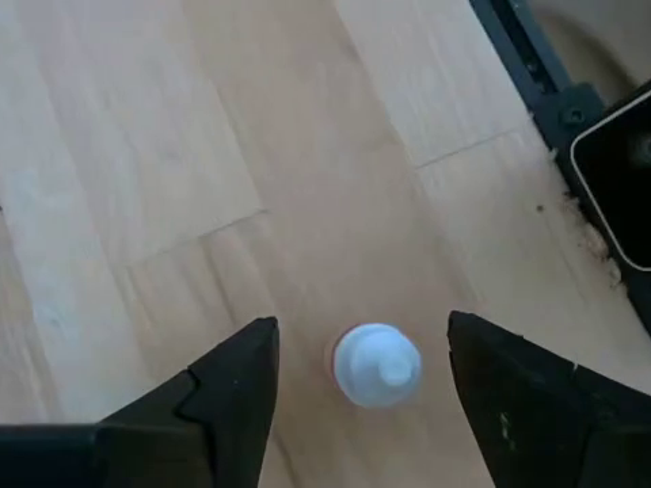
**Question:** Estimate how far from the lens pixel (x=46, y=199) is.
**Answer:** 13 centimeters

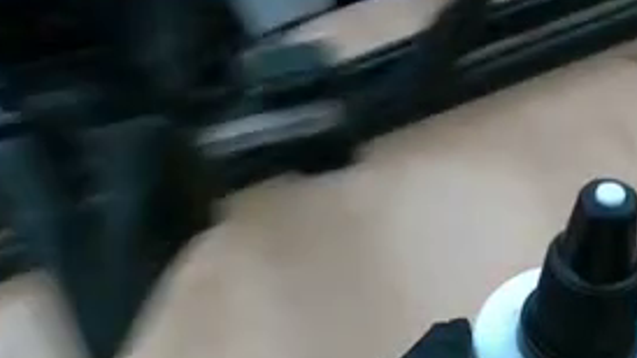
**Question:** Estimate how far from the lens pixel (x=40, y=201) is.
**Answer:** 25 centimeters

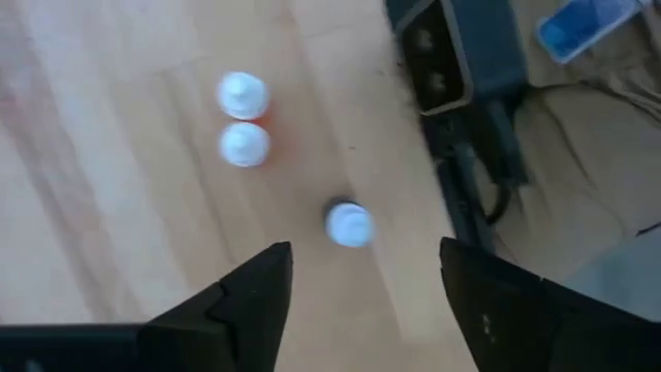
**Question:** Estimate how far from the lens pixel (x=42, y=129) is.
**Answer:** 15 centimeters

